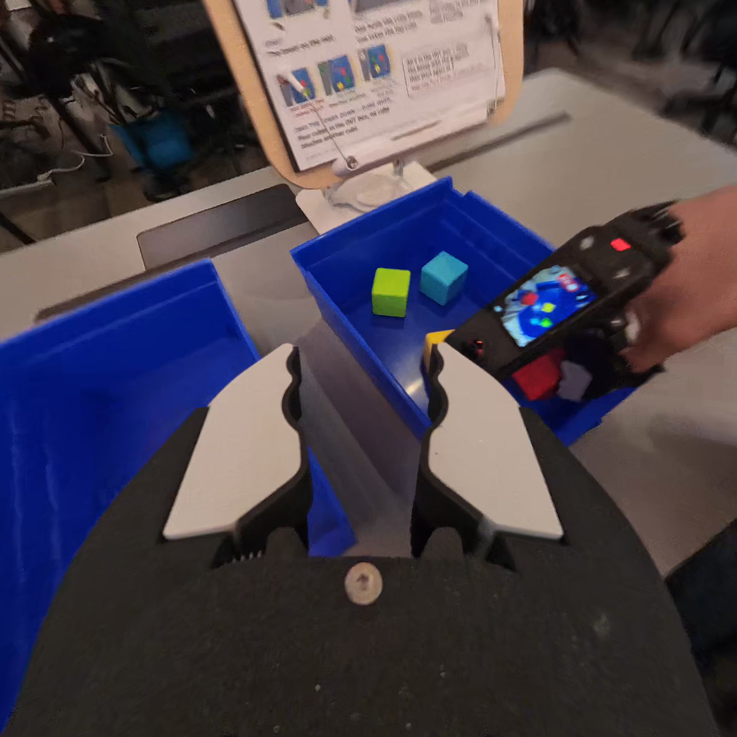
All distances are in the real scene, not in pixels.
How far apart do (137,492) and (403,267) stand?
1.304 ft

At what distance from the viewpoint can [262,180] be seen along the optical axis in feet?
1.799

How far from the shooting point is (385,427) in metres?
0.326

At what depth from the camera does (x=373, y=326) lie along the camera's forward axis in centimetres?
38.7

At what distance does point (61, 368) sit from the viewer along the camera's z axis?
0.302m

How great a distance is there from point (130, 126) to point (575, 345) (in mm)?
2263

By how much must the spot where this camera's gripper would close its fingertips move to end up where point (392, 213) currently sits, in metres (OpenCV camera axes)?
(0.028, -0.165, 0.205)

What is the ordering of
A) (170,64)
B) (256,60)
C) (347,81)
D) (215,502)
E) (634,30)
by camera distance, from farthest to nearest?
1. (634,30)
2. (170,64)
3. (347,81)
4. (256,60)
5. (215,502)

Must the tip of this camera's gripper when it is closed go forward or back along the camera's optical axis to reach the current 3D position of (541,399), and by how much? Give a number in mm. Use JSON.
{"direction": "forward", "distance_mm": 177}

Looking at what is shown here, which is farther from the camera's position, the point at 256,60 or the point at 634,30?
the point at 634,30

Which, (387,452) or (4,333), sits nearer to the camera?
(387,452)

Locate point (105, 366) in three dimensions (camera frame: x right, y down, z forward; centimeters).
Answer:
(-27.7, -0.2, 32.6)

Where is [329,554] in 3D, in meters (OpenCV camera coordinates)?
(-0.029, 0.140, 0.232)

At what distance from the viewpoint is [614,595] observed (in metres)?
0.051

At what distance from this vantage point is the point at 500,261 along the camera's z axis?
13.90 inches

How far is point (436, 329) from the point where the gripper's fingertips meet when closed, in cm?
25.5

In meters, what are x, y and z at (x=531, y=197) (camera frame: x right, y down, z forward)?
(0.261, -0.273, 0.494)

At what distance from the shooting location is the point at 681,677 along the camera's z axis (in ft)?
0.141

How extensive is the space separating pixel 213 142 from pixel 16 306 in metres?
1.776

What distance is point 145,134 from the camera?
1604 millimetres

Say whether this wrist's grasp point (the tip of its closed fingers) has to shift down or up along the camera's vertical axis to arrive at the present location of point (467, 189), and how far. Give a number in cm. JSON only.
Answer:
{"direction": "up", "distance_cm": 28.7}

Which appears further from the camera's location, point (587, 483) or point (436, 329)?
point (436, 329)

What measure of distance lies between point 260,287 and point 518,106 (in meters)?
0.655

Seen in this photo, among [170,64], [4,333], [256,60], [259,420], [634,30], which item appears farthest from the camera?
[634,30]

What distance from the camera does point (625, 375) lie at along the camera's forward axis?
0.207 meters

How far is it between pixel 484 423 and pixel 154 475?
0.271ft

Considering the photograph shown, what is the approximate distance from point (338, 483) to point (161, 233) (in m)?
0.480
